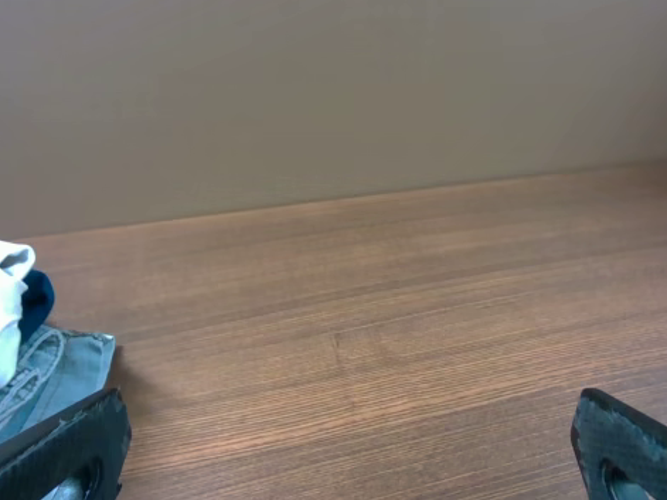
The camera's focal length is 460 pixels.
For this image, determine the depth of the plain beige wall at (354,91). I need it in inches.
Around 22.4 inches
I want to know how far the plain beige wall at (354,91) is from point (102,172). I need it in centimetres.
Around 32.1 centimetres
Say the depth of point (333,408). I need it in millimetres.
Around 320 millimetres
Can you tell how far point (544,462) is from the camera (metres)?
Around 0.272 metres
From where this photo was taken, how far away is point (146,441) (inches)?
Around 12.1 inches
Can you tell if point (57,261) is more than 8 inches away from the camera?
Yes
